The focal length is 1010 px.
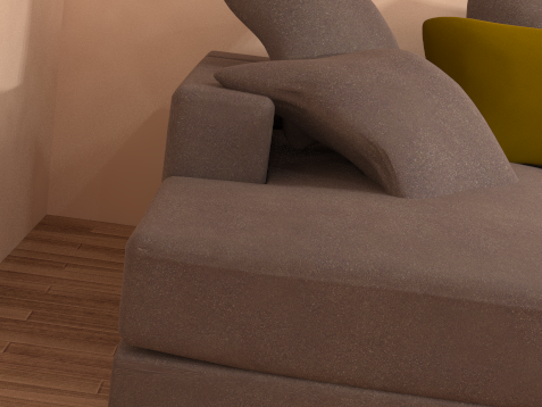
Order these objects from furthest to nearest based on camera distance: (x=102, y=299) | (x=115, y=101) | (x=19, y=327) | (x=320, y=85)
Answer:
(x=115, y=101), (x=102, y=299), (x=19, y=327), (x=320, y=85)

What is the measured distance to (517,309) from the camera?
1927 mm

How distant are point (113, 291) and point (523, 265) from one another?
5.21 ft

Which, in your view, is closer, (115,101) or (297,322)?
(297,322)

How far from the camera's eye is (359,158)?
2525mm

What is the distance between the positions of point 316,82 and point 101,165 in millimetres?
1692

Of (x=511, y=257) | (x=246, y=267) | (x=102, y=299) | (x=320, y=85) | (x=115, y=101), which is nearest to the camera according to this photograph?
(x=246, y=267)

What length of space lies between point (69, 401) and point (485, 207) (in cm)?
109

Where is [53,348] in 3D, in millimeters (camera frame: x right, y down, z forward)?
(-594, 396, 2715)

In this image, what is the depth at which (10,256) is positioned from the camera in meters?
3.45

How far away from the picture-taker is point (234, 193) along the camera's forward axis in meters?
2.31

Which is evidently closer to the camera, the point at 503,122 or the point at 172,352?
the point at 172,352

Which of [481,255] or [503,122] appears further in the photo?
[503,122]

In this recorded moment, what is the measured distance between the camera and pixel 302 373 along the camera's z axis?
1.97m

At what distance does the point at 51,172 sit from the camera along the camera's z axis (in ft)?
13.2

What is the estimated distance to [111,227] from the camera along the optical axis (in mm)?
3988

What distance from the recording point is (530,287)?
1.94 meters

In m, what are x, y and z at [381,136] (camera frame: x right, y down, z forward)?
(0.26, -0.16, 2.42)

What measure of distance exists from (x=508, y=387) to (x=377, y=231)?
1.31ft

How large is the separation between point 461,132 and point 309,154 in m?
0.49

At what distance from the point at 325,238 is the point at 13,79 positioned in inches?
62.9

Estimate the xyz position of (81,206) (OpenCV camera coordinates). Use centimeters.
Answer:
(-77, 1, 404)

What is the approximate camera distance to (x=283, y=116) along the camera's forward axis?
2.66 m
